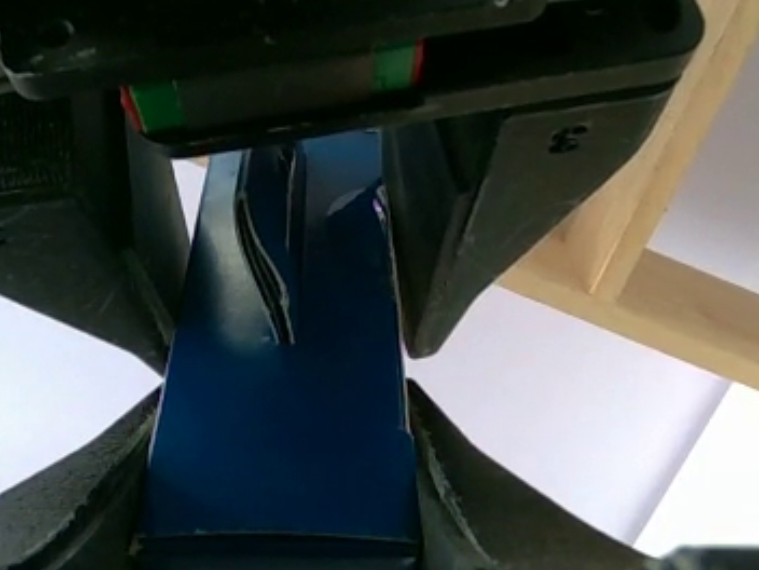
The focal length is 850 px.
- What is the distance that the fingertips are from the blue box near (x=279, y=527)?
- Estimated at 5.4 centimetres.
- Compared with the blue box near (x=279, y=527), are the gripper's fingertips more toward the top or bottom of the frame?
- The gripper's fingertips are closer to the top edge than the blue box near (x=279, y=527).
